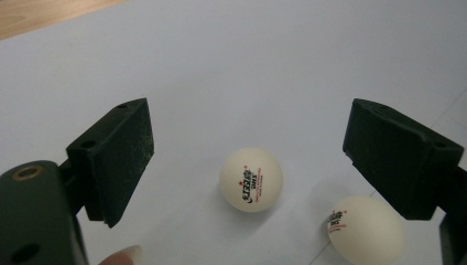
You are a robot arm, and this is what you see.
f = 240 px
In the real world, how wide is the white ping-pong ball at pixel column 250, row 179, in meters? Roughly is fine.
Approximately 0.04 meters.

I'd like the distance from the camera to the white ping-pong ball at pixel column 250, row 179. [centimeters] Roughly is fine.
13 centimeters from the camera.

